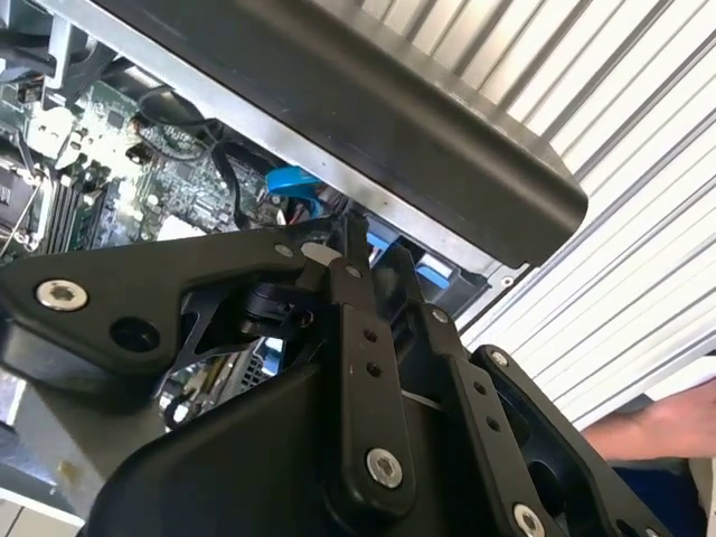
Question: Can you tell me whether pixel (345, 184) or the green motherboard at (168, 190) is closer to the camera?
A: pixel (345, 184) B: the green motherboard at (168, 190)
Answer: A

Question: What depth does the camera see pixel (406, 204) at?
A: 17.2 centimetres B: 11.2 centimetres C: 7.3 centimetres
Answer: A

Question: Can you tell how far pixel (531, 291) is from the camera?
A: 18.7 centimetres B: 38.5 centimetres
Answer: B

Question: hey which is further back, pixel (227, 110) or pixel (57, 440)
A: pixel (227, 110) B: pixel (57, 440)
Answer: A

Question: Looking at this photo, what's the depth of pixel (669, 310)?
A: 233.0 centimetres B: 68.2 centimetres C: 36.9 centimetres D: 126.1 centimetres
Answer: C

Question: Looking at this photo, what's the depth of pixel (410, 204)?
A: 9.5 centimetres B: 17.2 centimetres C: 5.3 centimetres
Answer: B

